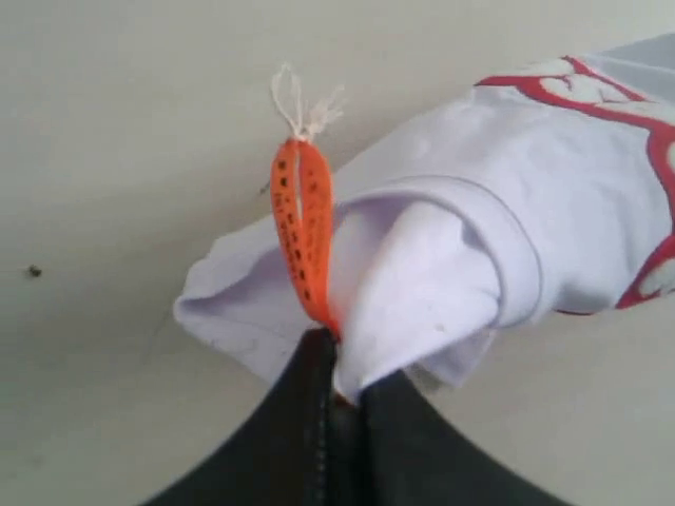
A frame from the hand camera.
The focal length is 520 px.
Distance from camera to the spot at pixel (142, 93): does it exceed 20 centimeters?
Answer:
Yep
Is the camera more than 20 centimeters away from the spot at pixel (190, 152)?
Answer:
Yep
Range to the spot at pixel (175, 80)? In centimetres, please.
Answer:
Approximately 35.7 centimeters.
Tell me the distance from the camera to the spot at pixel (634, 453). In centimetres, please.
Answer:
That's 37.8 centimeters.
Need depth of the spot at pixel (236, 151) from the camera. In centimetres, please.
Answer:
It's 35.6 centimeters away.
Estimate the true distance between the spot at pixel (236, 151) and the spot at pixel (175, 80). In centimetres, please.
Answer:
About 6.4 centimeters, straight-line.
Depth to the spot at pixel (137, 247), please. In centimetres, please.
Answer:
It's about 35.2 centimeters away.
